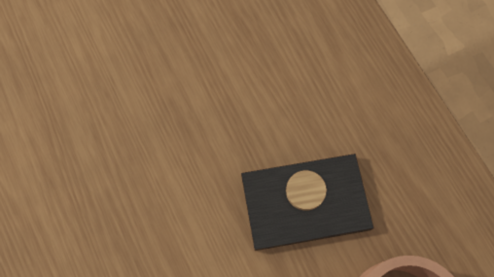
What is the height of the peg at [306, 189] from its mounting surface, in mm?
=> 7
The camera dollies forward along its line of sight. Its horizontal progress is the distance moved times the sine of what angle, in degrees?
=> 20
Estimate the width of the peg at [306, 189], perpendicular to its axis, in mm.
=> 38
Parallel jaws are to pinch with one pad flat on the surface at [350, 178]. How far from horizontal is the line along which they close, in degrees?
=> 90
